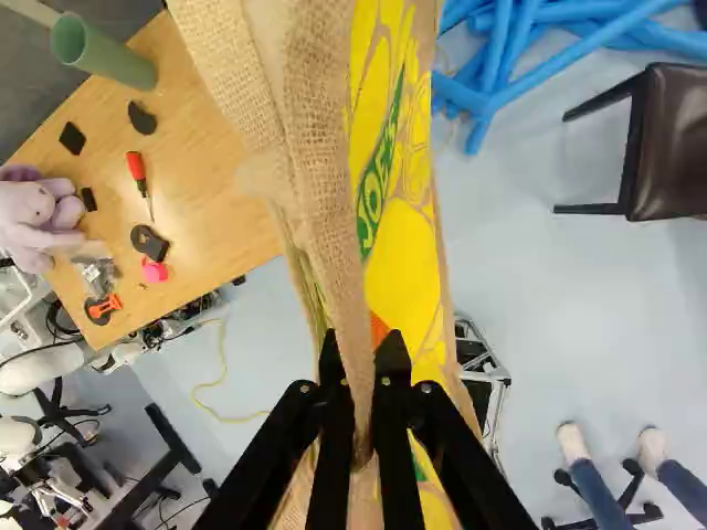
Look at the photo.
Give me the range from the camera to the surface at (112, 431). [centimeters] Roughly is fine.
194 centimeters.

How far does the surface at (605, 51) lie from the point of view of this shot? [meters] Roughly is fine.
1.03 meters.

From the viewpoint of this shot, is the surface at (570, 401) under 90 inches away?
Yes.

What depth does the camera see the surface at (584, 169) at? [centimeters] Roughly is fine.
115 centimeters.

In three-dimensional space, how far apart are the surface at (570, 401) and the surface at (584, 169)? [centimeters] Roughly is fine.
119 centimeters.

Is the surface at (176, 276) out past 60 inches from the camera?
No.

